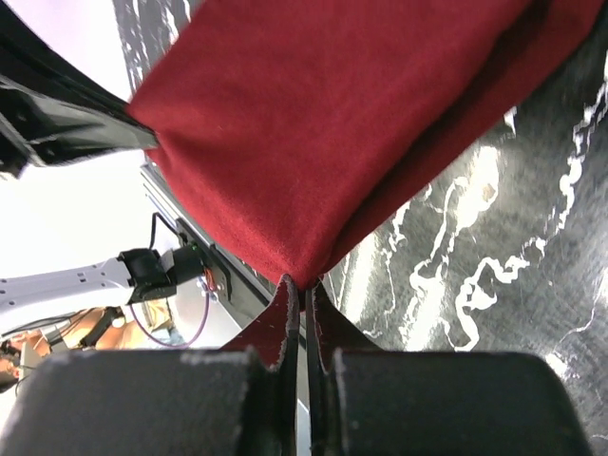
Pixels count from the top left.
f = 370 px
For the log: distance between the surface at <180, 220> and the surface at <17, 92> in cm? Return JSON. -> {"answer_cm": 50.2}
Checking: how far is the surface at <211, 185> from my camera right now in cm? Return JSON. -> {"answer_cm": 20.3}
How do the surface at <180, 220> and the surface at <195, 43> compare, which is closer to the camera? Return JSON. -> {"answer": "surface at <195, 43>"}
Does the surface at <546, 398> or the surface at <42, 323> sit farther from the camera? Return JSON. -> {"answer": "surface at <42, 323>"}
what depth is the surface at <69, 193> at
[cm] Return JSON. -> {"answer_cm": 77.7}
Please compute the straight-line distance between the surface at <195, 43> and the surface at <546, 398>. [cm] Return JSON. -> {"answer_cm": 27.4}
